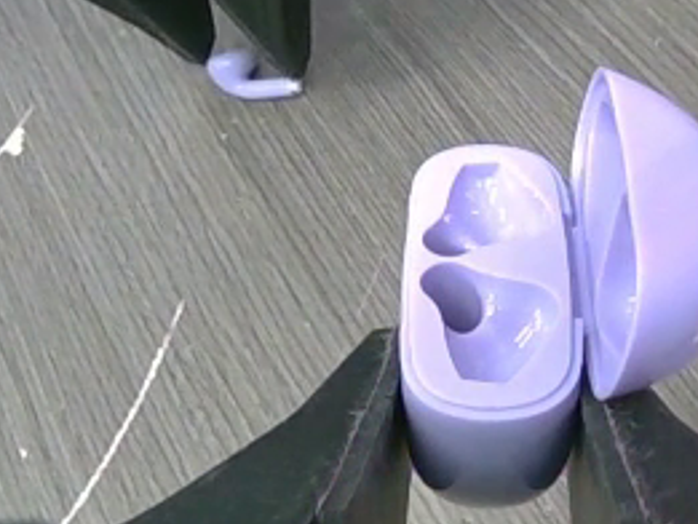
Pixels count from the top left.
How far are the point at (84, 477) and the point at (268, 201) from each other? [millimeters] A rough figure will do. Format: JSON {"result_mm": 95}
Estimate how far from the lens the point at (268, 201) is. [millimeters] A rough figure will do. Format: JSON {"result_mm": 331}
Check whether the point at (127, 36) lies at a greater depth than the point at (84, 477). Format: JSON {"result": true}
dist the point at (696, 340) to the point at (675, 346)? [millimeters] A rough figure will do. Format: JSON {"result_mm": 3}
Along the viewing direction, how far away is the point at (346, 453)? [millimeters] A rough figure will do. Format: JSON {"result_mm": 101}
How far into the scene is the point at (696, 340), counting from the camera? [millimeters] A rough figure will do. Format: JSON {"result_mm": 106}
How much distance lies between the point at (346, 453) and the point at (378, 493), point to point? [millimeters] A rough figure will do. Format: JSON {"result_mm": 11}
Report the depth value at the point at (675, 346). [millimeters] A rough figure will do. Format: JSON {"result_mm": 105}
